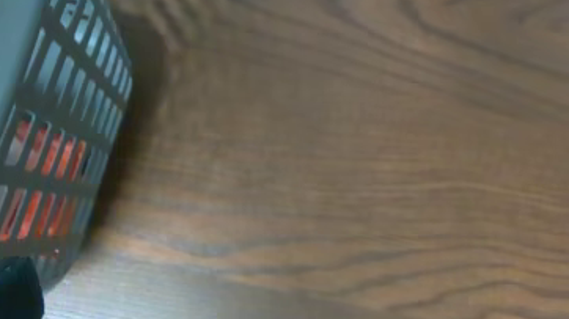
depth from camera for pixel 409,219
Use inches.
17.7 inches
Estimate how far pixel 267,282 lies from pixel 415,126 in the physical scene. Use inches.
7.4 inches
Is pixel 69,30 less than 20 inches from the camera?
Yes
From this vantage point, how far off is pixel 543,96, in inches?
18.3 inches
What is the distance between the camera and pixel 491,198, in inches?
17.8 inches
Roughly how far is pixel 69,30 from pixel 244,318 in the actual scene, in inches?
10.8 inches
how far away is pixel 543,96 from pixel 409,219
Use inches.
6.9 inches
